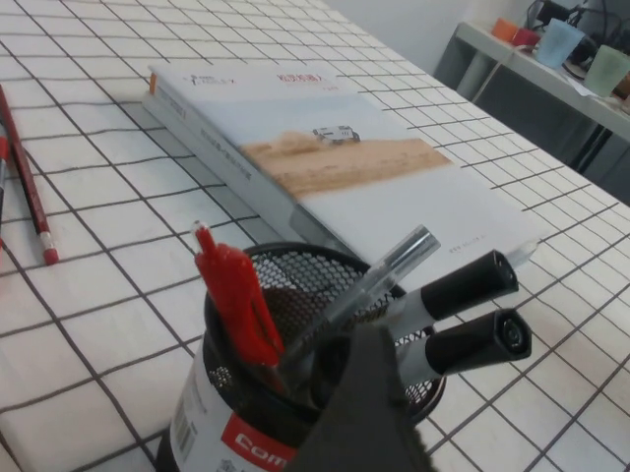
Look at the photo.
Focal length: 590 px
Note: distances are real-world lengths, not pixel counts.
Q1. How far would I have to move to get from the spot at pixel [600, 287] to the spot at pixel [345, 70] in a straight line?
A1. Around 39.8 cm.

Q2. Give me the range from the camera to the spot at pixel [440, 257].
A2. Roughly 40.6 cm from the viewpoint.

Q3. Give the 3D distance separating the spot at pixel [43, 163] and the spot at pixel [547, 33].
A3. I get 120.0 cm.

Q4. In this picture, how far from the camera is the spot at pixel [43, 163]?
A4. I'd estimate 38.6 cm.

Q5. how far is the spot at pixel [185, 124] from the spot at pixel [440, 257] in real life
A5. Close to 21.7 cm.

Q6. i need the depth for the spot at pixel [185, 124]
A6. It's roughly 46.1 cm from the lens.

